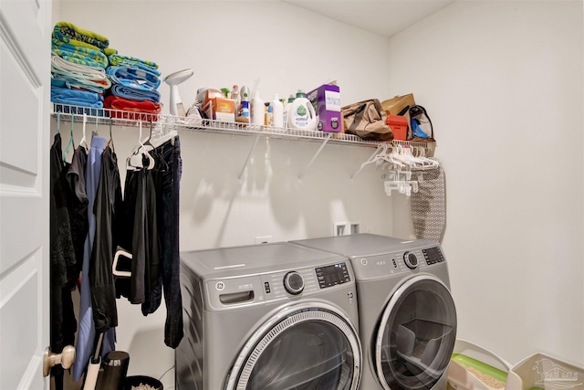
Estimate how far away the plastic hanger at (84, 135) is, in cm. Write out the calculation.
Opposite edges: (84, 113), (85, 149)
Actual size ≈ 14.1 cm
Size in the image = √((85 − 84)² + (149 − 113)²) = 36 px
Focal length ≈ 320 px
Depth = focal length × actual size ÷ size in the image = 320 × 14.1 ÷ 36 = 125.3 cm
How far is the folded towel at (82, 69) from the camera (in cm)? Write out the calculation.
Opposite edges: (51, 62), (108, 80)
Actual size ≈ 23.8 cm
Size in the image = √((108 − 51)² + (80 − 62)²) = 60 px
Depth = focal length × actual size ÷ size in the image = 320 × 23.8 ÷ 60 = 126.9 cm
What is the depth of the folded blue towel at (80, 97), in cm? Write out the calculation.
Opposite edges: (51, 94), (102, 101)
Actual size ≈ 20.8 cm
Size in the image = √((102 − 51)² + (101 − 94)²) = 51 px
Depth = focal length × actual size ÷ size in the image = 320 × 20.8 ÷ 51 = 130.5 cm
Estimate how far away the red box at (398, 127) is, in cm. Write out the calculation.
Opposite edges: (397, 114), (397, 140)
Actual size ≈ 18.3 cm
Size in the image = 140 − 114 = 26 px
Depth = focal length × actual size ÷ size in the image = 320 × 18.3 ÷ 26 = 225.2 cm
